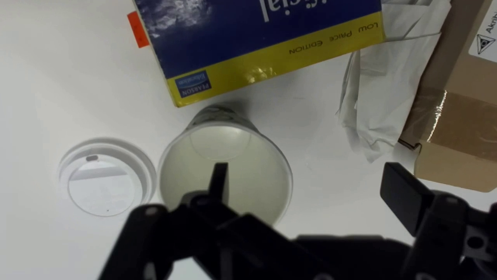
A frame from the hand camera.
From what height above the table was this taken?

27.7 cm

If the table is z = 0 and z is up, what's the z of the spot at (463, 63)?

4.1 cm

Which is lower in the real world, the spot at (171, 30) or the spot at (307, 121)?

the spot at (307, 121)

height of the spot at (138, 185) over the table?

1.7 cm

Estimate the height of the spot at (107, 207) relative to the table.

1.7 cm

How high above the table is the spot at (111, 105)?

0.0 cm

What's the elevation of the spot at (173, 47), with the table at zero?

4.2 cm

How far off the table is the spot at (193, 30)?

4.2 cm

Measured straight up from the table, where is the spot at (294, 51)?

4.5 cm

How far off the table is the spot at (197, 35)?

4.2 cm

